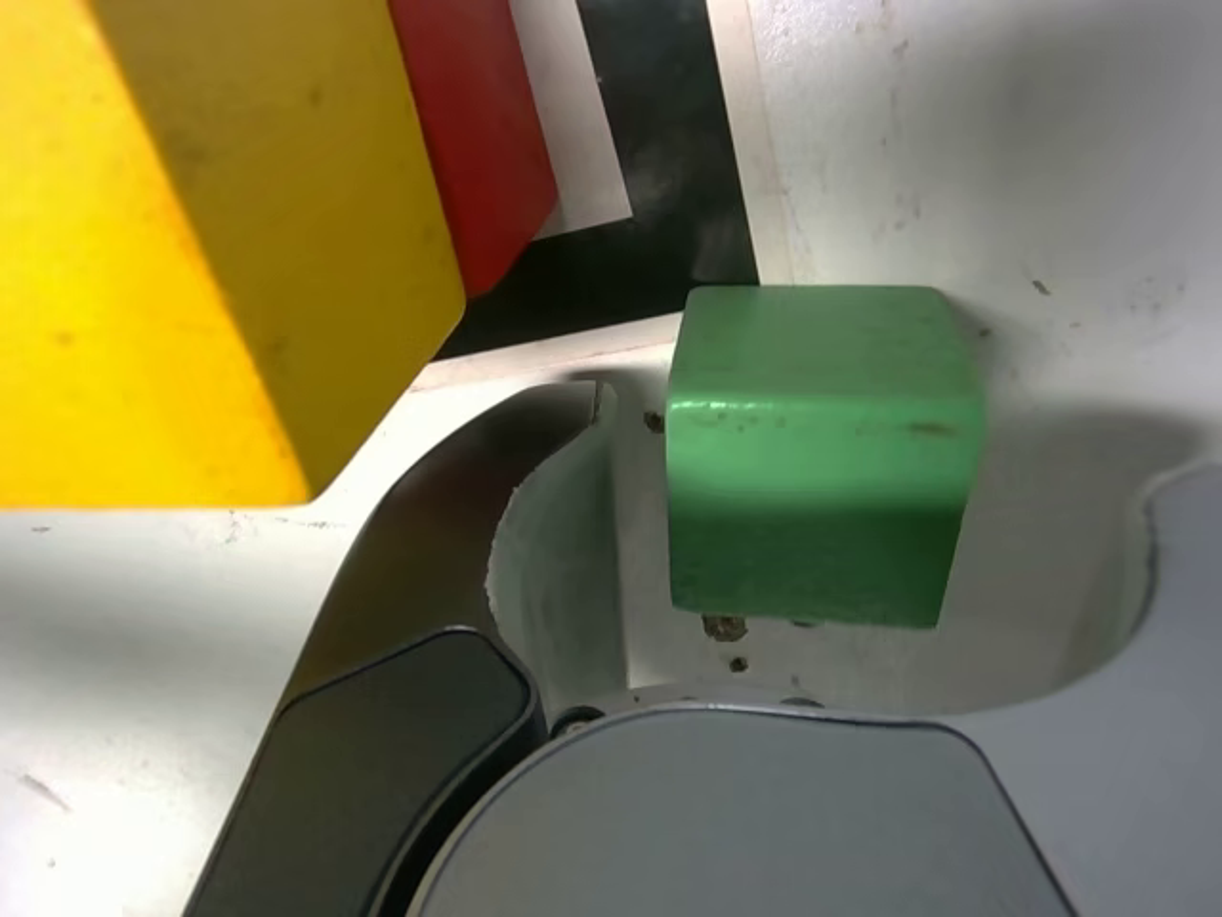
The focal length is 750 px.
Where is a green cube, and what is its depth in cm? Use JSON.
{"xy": [825, 405], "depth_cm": 9.5}
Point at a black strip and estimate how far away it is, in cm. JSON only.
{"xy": [631, 268], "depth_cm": 13.0}
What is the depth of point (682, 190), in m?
0.121
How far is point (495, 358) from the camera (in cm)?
14.5
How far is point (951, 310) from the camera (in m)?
0.124
